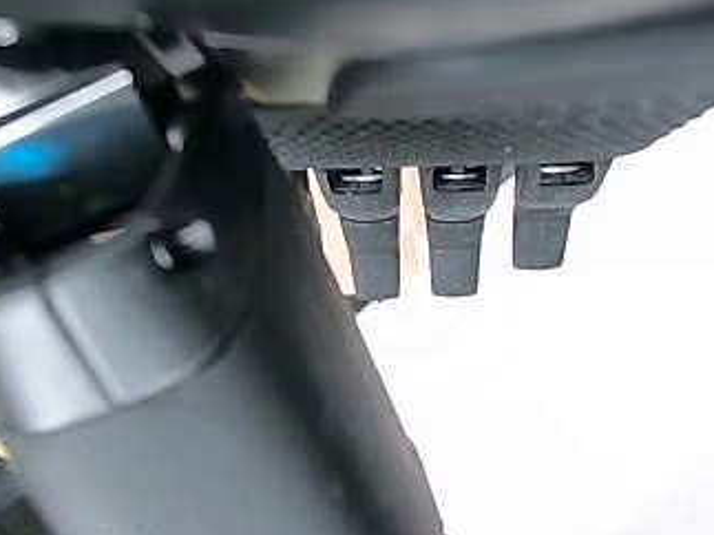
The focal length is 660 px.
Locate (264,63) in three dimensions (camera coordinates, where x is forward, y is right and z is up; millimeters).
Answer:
(59, -8, 17)

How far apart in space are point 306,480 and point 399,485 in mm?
13

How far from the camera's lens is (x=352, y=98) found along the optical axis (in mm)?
66

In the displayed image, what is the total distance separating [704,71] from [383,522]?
0.166 feet

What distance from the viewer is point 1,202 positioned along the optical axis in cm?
5.3

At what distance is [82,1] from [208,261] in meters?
0.020

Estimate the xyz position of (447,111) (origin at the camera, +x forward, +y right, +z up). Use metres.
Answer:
(0.070, 0.009, 0.016)

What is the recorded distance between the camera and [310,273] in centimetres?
6.0

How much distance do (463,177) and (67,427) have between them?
93 mm

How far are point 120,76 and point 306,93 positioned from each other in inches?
0.76

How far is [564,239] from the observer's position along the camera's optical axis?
16.4cm

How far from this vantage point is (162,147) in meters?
0.053

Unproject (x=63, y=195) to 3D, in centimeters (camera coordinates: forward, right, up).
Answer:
(5.3, -2.2, 0.5)

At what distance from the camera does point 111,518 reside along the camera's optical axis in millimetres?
55

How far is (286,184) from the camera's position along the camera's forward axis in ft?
0.205

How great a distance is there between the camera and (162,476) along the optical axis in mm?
53

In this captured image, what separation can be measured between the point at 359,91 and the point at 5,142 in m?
0.030

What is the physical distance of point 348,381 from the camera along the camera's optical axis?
62 millimetres
